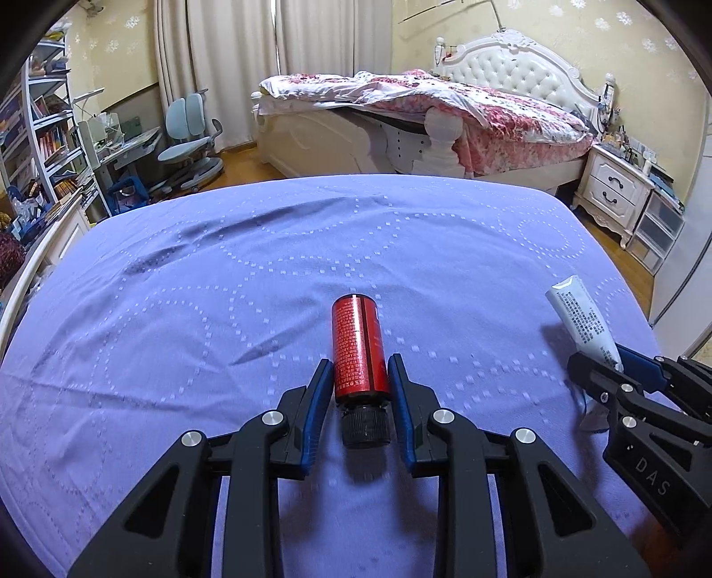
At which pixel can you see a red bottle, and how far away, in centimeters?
(359, 347), 11.3 centimeters

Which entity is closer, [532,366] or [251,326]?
[532,366]

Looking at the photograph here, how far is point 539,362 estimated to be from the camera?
0.132 metres

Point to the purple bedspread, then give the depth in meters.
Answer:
(221,275), 0.190 meters

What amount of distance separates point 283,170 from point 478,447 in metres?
1.941

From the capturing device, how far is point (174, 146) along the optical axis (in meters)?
1.606

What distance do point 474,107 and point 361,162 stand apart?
0.453 m

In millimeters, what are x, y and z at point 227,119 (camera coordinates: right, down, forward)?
(-1250, -1719, 1973)

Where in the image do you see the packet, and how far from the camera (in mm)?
(580, 319), 116 mm

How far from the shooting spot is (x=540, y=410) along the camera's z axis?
11.3cm

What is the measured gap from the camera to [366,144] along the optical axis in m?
0.771

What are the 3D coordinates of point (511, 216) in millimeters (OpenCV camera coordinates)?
(152, -82, 232)

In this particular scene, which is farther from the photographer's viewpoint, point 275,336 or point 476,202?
point 476,202

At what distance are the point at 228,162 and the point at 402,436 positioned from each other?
269.4 cm

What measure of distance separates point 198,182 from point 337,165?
138.4cm

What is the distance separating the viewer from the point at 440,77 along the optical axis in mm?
2024

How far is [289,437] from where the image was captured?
7.1cm

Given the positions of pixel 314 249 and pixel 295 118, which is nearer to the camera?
pixel 314 249

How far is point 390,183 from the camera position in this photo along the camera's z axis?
27.5 centimetres

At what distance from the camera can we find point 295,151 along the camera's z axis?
1.368m
